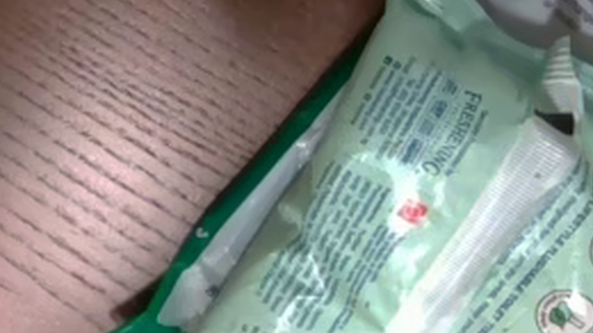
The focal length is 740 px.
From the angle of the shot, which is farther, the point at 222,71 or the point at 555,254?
the point at 222,71

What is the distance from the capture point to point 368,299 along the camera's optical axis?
0.580 feet

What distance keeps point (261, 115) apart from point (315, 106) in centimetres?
1.7

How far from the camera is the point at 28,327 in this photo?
220mm

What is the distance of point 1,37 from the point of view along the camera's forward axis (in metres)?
0.191

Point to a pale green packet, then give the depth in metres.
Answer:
[457, 254], 0.172 metres

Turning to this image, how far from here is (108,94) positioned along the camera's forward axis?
0.643 feet

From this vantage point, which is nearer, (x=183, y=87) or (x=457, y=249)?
(x=457, y=249)

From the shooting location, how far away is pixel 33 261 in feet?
0.699

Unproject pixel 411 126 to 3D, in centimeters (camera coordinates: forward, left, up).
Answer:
(16.3, -2.4, 0.9)

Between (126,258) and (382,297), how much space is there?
7.7 cm

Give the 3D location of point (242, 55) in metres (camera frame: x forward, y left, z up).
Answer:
(0.192, 0.014, 0.029)

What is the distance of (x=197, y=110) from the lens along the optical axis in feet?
0.646

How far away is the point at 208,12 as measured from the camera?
188mm

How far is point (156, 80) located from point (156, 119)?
1.1 centimetres

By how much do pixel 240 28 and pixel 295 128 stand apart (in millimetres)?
29

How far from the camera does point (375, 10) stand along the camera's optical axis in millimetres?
187
